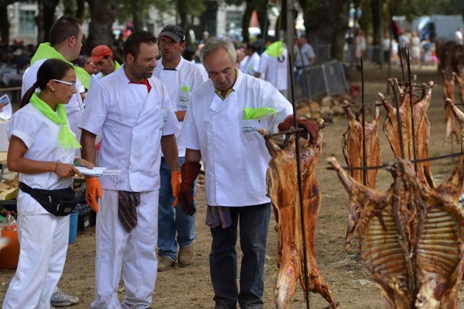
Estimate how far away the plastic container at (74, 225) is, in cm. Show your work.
Endpoints: (74, 210), (73, 243)
True size ≈ 35.6 cm
Size in pixels = √((74 - 73)² + (243 - 210)²) = 33 px
Focal length ≈ 740 px
Distance from the camera = focal length × true size / size in pixels = 740 × 35.6 / 33 = 798.3 cm
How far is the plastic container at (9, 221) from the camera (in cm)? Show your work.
Endpoints: (7, 212), (7, 228)
True size ≈ 15.9 cm
Size in pixels = 228 - 212 = 16 px
Distance from the camera = focal length × true size / size in pixels = 740 × 15.9 / 16 = 735.4 cm
